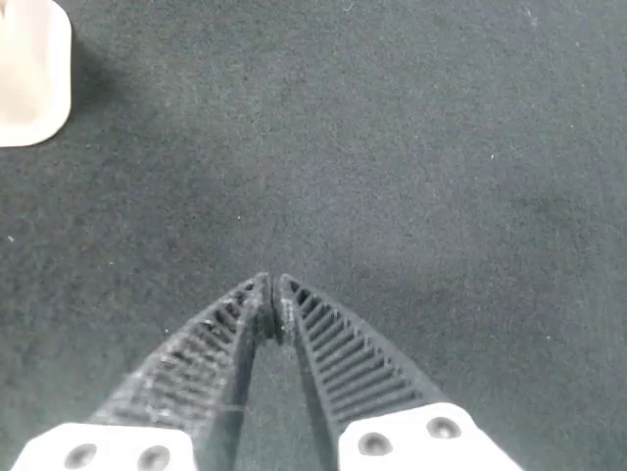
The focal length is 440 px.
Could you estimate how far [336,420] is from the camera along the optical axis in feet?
0.280

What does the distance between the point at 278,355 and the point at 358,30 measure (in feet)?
0.525

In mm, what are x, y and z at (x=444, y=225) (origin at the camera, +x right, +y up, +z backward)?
(61, 2, -198)

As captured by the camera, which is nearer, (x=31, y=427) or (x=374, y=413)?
(x=374, y=413)

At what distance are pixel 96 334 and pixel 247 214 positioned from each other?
7.3cm

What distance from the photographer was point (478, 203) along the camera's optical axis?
203 millimetres

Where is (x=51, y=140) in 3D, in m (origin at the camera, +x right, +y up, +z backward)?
(-0.107, 0.037, -0.187)

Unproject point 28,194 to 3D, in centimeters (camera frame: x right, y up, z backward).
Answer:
(-11.2, 1.4, -17.9)

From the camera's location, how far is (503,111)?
219 millimetres

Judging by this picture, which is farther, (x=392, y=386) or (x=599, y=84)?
(x=599, y=84)

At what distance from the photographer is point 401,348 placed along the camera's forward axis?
18.0 centimetres

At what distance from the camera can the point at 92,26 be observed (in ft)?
0.672

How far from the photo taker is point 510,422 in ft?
0.581

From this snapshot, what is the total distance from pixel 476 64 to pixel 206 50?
13.4cm

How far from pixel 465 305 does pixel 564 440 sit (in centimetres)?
6.4

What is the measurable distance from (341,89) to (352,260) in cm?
8.3

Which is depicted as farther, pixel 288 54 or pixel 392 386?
pixel 288 54

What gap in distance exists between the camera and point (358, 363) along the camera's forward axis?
0.322ft

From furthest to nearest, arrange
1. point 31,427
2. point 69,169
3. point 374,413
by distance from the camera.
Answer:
point 69,169
point 31,427
point 374,413

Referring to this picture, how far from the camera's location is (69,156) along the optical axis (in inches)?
7.31

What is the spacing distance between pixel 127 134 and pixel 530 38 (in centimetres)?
20.8

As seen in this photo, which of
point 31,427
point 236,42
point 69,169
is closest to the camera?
point 31,427

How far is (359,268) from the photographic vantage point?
0.615 ft
